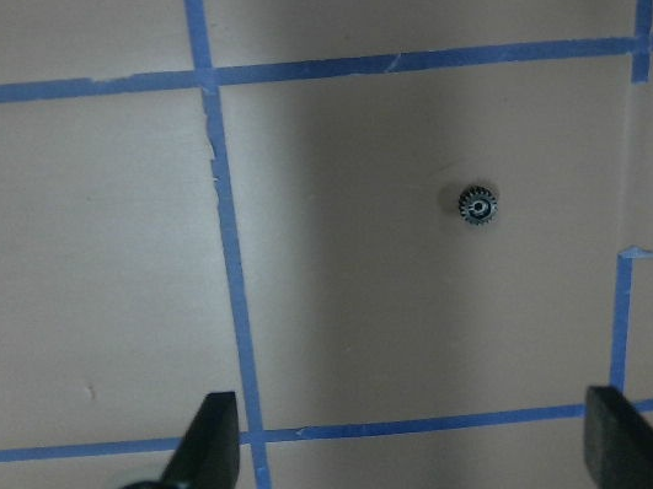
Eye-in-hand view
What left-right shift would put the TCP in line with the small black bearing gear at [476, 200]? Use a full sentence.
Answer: The arm's lateral step to align the jaws with the small black bearing gear at [476, 200] is 2.1 in right.
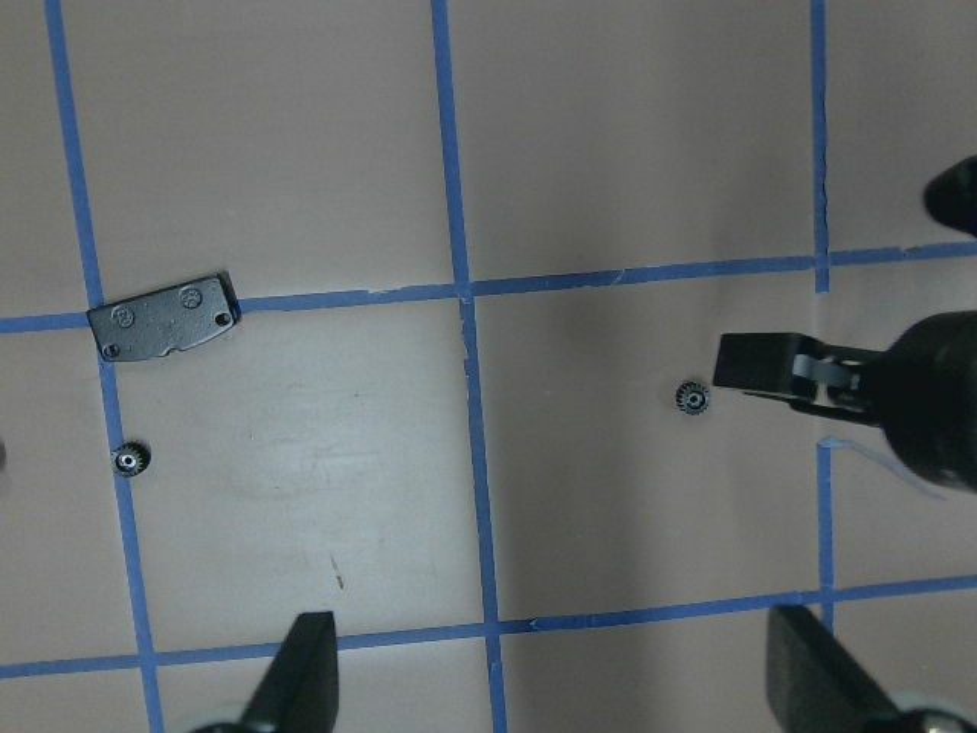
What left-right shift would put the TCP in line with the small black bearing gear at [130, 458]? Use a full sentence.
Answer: The arm's lateral step to align the jaws with the small black bearing gear at [130, 458] is 10.0 in left.
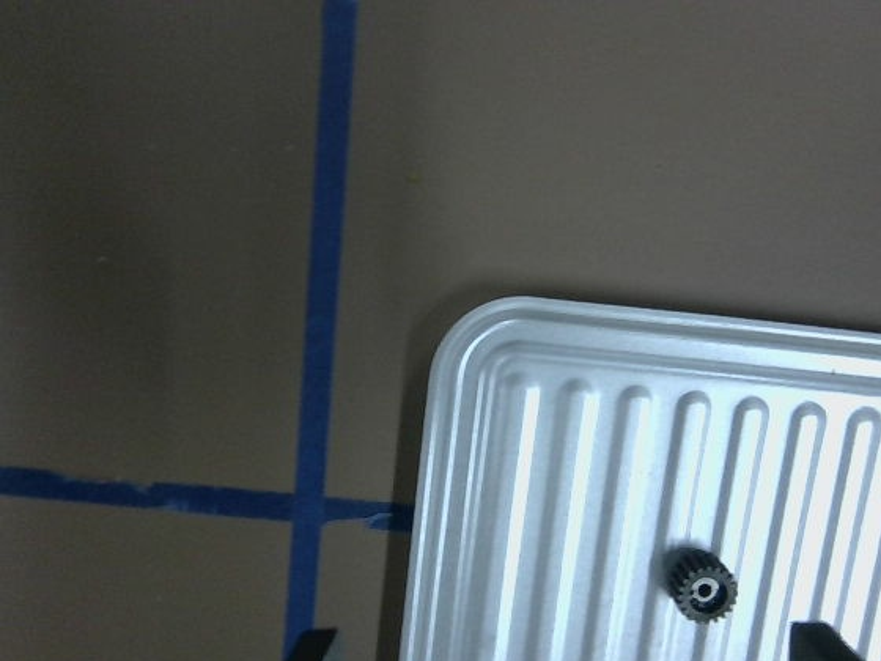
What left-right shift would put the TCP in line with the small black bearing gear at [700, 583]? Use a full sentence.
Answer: The arm's lateral step to align the jaws with the small black bearing gear at [700, 583] is 2.1 in right.
